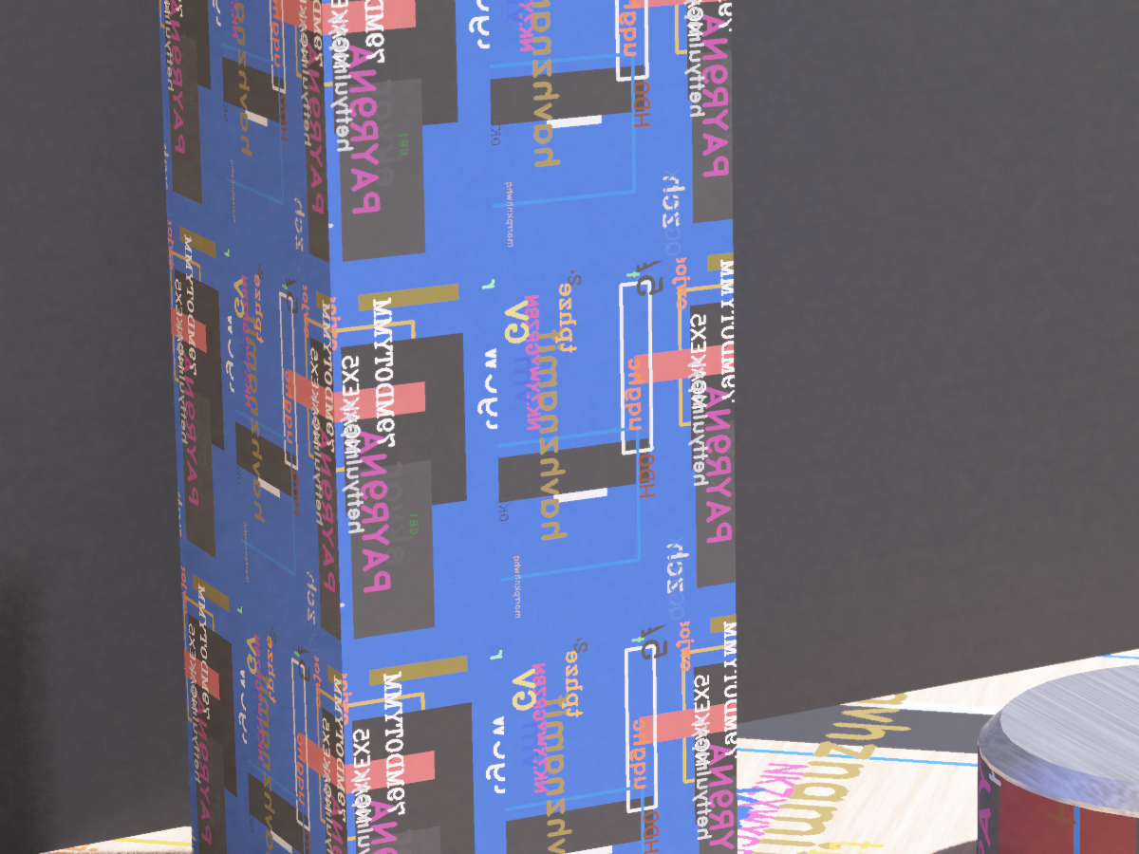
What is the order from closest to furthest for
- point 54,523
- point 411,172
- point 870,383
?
point 411,172
point 54,523
point 870,383

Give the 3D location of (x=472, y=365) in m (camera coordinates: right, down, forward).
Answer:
(-0.016, -0.010, 0.725)

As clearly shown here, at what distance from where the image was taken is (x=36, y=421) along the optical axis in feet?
2.707

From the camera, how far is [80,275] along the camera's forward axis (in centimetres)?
82.3

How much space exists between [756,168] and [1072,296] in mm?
88

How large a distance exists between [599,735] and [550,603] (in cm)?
2.7

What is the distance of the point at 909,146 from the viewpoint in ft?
2.981

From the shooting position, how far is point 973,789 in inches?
34.34

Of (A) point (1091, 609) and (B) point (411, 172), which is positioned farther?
(A) point (1091, 609)

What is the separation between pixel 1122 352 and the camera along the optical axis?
3.106 feet

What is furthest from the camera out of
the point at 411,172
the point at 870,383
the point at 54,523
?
the point at 870,383

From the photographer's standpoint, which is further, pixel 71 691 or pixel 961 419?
pixel 961 419

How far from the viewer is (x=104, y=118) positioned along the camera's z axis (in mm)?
819

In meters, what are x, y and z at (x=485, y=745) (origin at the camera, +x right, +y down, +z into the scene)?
(-0.014, 0.055, 0.741)

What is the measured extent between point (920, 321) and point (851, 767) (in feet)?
0.326

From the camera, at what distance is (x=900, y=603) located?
3.056 ft

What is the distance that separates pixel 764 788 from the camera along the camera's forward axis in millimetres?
876

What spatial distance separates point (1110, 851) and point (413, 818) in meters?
0.127

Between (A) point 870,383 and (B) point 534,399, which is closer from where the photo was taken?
(B) point 534,399

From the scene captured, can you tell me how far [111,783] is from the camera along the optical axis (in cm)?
84.9

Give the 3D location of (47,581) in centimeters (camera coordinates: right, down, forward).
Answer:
(-10.1, 3.0, 83.3)

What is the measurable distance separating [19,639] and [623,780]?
0.463 feet
